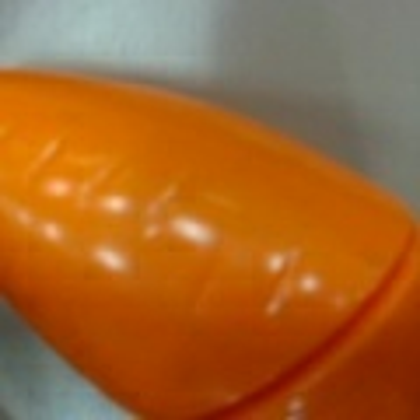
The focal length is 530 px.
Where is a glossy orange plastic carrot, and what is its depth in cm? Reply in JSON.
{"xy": [194, 264], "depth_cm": 4.3}
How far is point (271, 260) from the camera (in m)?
0.04
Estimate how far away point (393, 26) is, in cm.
6.4
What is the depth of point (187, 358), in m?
0.04
